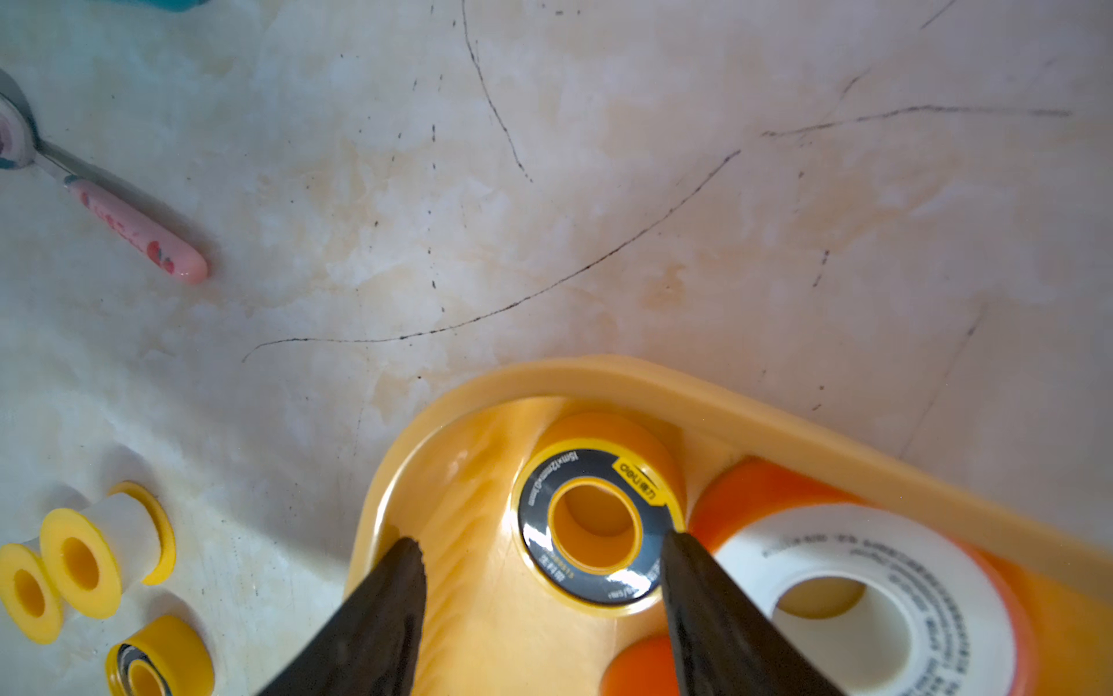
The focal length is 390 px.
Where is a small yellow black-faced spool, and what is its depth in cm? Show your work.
Location: (160, 663)
Opposite edges: (107, 655), (209, 655)
Span in the image = 209 - 107 = 102 px
Physical span ≈ 5.3 cm
Distance = focal length · physical span / span in the image = 390 · 5.3 / 102 = 20.3 cm
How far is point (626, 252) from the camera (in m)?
0.126
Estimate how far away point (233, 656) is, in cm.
21.1
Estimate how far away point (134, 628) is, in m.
0.232
